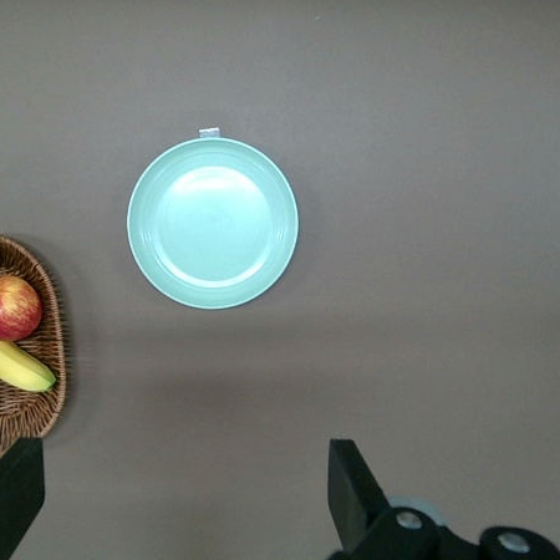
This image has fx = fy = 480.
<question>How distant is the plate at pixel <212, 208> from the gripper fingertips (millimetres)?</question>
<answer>428 millimetres from the fingertips.</answer>
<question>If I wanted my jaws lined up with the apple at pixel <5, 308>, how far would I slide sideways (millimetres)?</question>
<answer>It's 226 millimetres left.</answer>
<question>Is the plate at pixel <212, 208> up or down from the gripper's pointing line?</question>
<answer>Move up.</answer>
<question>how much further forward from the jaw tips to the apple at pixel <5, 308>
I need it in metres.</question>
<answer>Around 0.368 metres to go.</answer>
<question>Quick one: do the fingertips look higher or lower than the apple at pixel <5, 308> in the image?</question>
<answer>The fingertips are lower in the image.</answer>
